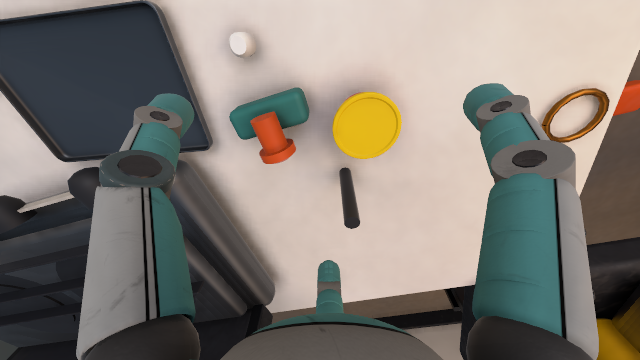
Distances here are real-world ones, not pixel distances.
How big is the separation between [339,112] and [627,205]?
219.2 centimetres

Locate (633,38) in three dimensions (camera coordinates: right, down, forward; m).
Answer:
(0.409, -0.184, 0.292)

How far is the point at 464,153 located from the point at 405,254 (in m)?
0.272

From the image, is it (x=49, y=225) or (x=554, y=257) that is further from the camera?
(x=49, y=225)

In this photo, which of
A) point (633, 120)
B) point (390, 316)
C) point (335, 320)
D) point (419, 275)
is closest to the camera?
point (335, 320)

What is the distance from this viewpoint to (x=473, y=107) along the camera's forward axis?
0.398ft

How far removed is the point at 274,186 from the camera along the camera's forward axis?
434mm

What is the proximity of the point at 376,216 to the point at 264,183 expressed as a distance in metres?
0.239

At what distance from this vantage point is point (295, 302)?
2.177ft

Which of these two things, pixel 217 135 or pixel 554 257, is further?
pixel 217 135

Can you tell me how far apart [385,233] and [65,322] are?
31.06 inches

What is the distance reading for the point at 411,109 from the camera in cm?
34.8

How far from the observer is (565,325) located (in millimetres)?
47

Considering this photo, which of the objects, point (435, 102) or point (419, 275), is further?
point (419, 275)

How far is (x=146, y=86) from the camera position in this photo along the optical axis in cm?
33.4

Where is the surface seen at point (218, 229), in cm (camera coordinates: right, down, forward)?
(-19.1, 9.3, 42.3)

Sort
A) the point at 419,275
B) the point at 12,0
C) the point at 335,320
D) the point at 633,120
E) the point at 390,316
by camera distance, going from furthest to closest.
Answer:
the point at 390,316 → the point at 633,120 → the point at 419,275 → the point at 12,0 → the point at 335,320

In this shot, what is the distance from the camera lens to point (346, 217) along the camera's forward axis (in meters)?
0.300

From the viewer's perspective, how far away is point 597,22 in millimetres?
284

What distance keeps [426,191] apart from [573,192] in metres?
0.390

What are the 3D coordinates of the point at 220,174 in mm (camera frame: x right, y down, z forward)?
(-187, -10, 421)

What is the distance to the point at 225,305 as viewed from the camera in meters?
0.488

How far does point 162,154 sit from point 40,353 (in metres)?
0.990
